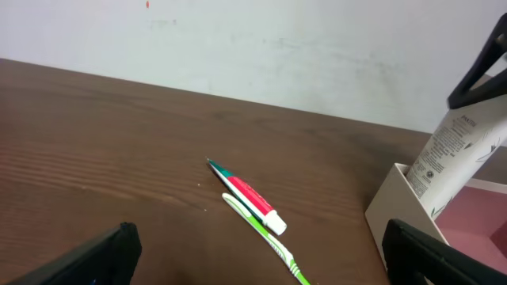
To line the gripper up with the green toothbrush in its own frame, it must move 15.6 centimeters down.
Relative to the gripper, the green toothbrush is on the right.
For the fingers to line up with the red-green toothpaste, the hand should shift 0.4 centimeters left.
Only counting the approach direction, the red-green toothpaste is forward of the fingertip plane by 18.4 centimeters.
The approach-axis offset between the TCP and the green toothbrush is 12.5 centimeters.
